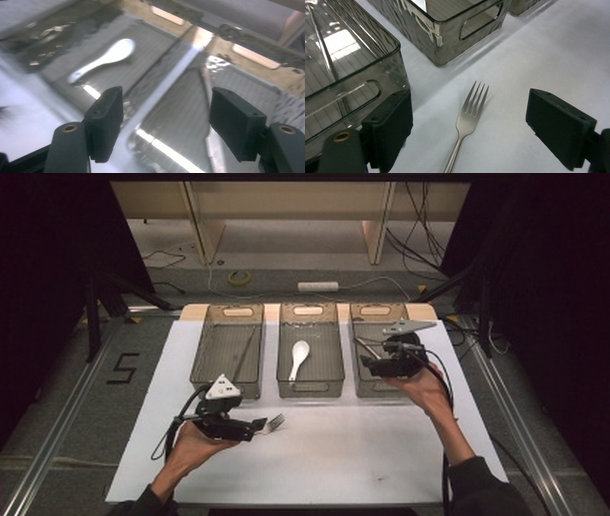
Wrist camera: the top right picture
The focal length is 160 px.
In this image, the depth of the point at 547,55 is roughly 25.1 cm.
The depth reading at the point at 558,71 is 23.5 cm.
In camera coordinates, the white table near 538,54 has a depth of 25.0 cm.
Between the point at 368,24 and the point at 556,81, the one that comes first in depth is the point at 368,24.
